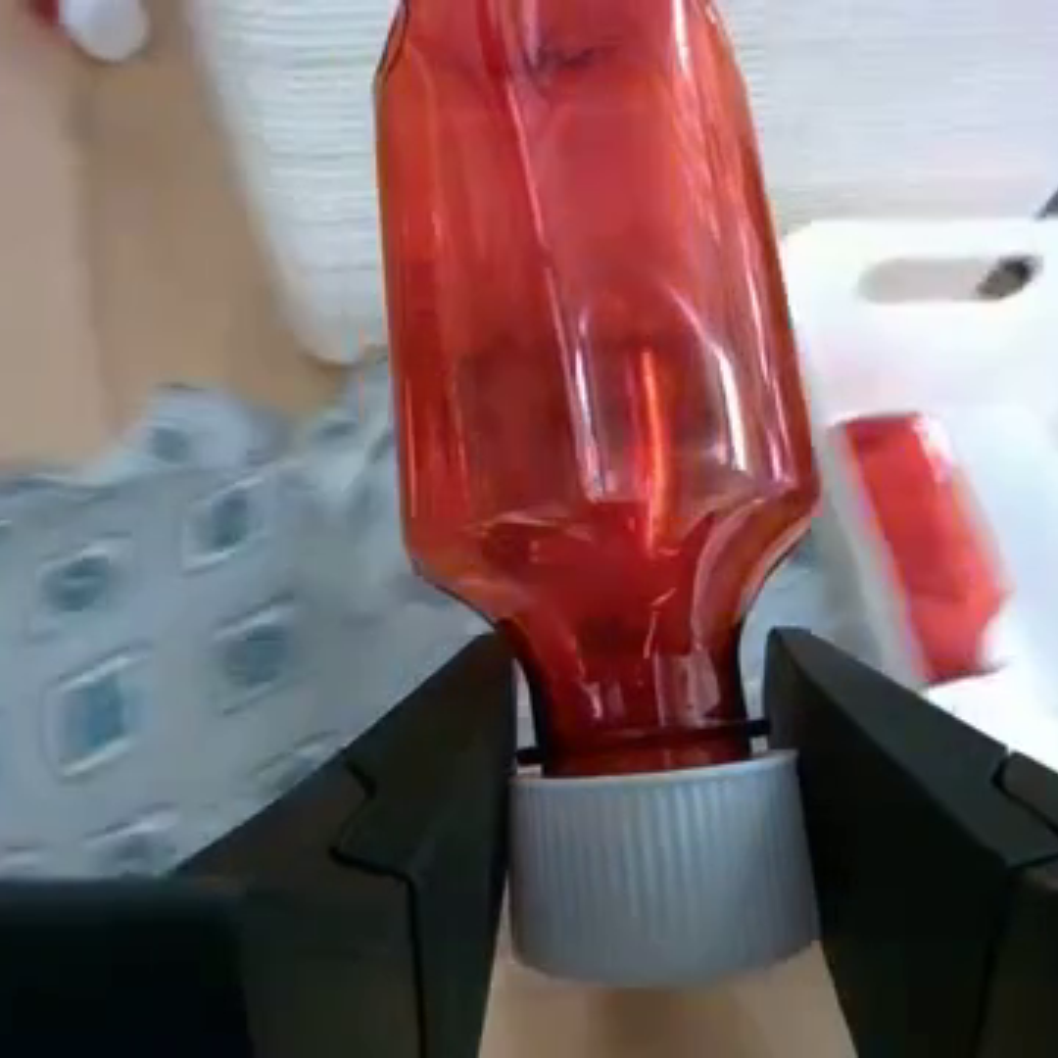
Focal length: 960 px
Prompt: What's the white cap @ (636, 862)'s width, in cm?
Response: Maybe 1.8 cm.

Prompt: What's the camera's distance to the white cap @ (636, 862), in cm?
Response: Its depth is about 8.2 cm.

